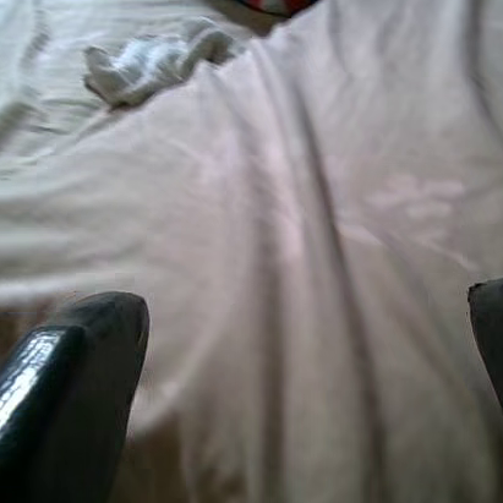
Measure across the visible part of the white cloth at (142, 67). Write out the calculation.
Real size ≈ 18.2 cm
Edges: (85, 83), (236, 41)
Size in the image = √((236 - 85)² + (83 - 41)²) = 157 px
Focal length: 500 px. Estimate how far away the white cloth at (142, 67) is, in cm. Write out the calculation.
Distance from the camera = focal length · real size / size in the image = 500 · 18.2 / 157 = 58.0 cm
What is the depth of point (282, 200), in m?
0.23
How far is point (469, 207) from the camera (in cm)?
22.1
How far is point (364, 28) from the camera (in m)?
0.39
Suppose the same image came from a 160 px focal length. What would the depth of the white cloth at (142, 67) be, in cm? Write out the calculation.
Distance from the camera = focal length · real size / size in the image = 160 · 18.2 / 157 = 18.5 cm
